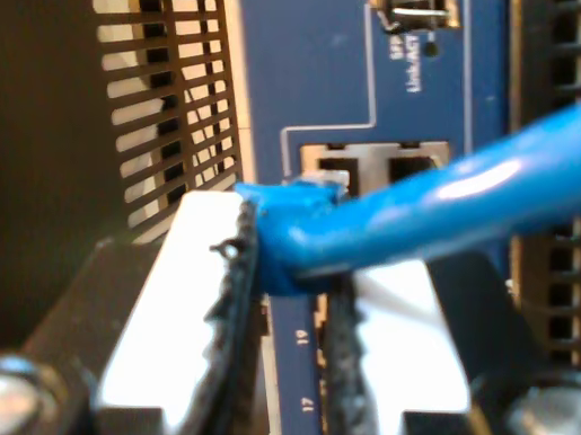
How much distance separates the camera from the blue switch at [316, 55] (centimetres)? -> 11.1
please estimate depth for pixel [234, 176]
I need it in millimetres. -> 524
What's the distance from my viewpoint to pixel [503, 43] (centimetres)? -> 10.3
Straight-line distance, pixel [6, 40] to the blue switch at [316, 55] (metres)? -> 0.210
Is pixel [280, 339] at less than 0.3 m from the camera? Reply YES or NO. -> YES
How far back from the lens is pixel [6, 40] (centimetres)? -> 27.9
